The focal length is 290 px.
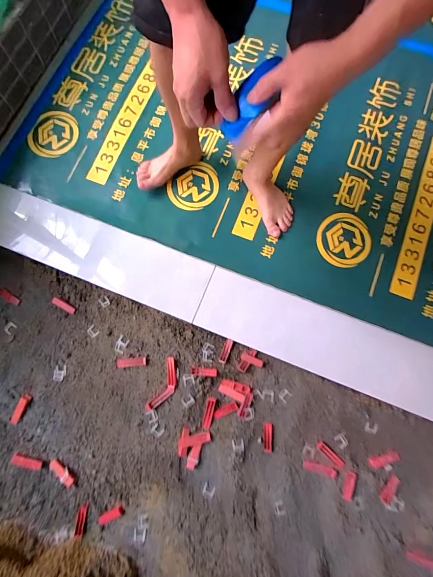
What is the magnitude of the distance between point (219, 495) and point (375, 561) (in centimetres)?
45.7

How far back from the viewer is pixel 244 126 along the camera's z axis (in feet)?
1.39

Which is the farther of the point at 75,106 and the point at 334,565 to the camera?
the point at 75,106

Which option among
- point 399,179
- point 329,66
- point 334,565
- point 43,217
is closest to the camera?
point 329,66

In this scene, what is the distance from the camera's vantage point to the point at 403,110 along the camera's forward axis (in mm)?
963

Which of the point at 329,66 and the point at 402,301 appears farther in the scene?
the point at 402,301

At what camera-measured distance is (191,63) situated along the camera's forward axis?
1.141 ft

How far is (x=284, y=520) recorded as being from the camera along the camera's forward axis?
798mm

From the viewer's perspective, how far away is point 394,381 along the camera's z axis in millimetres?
802

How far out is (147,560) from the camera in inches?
30.88

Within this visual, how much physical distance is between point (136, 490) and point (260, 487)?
1.136 ft

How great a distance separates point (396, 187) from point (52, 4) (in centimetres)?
127.7

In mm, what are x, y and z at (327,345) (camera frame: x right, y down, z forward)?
(317, 163, 827)

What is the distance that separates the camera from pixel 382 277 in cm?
85.8

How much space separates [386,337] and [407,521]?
515 mm

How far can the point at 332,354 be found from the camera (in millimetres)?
824

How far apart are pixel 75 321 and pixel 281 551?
86.5cm

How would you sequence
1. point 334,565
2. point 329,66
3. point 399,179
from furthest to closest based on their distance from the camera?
point 399,179 → point 334,565 → point 329,66

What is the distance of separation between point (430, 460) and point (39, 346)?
3.946 feet

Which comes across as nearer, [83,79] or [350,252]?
[350,252]

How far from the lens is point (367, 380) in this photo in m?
0.80

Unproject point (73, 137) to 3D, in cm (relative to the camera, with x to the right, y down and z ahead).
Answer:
(-46.9, -49.7, 95.5)

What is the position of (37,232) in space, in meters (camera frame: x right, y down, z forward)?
(-0.918, -0.288, 1.489)
